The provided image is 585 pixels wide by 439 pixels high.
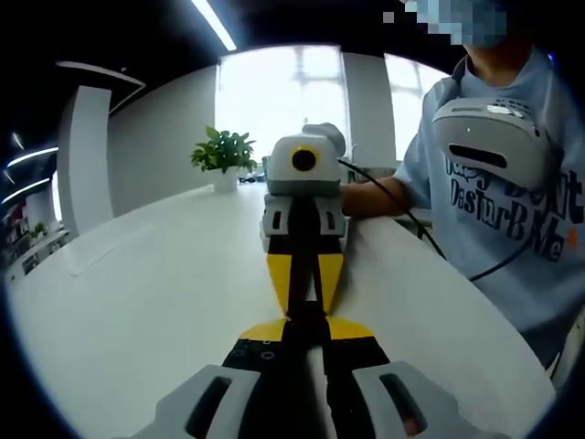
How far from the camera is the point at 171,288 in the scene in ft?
0.559

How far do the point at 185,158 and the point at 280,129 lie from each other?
1.302 metres

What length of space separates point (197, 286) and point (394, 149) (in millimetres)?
2595

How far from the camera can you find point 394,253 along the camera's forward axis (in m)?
0.222

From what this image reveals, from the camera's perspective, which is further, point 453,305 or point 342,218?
point 342,218

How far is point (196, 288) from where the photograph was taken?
0.570 ft

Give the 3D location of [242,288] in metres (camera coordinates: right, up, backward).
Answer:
(-0.057, -0.057, -0.177)

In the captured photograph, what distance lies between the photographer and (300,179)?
19.1 cm

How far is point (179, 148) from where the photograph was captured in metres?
2.036

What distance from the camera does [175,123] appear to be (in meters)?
1.919

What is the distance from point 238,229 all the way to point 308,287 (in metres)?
0.222

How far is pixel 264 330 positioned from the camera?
91 mm

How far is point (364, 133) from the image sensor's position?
207.4cm

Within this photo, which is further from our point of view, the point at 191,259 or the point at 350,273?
the point at 191,259

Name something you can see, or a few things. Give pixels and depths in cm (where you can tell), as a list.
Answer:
- black plastic buckle [307,306]: 13.4 cm
- white tabletop [136,302]
- light blue T-shirt [512,219]

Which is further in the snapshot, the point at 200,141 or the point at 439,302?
the point at 200,141

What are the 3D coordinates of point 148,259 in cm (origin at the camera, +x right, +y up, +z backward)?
(-24.3, -4.7, -23.6)

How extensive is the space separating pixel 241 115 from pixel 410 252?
98.77 inches
